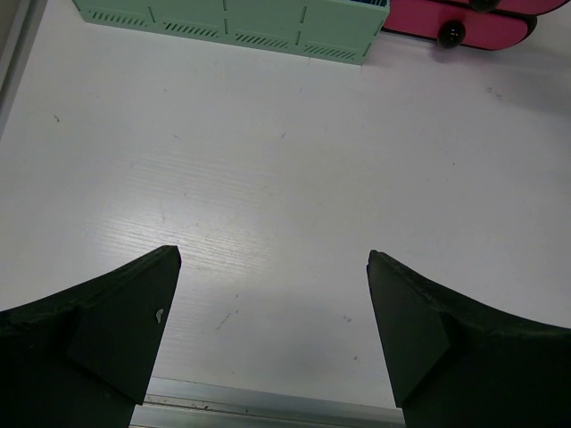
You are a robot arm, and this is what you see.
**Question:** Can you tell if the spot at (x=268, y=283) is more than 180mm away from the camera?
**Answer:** yes

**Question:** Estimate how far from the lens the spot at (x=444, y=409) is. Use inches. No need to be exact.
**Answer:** 3in

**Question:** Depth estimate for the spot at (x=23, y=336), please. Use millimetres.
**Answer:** 63mm

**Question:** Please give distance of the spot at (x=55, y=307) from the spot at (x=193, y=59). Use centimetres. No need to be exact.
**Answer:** 38cm

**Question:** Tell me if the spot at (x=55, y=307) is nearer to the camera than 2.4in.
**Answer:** no

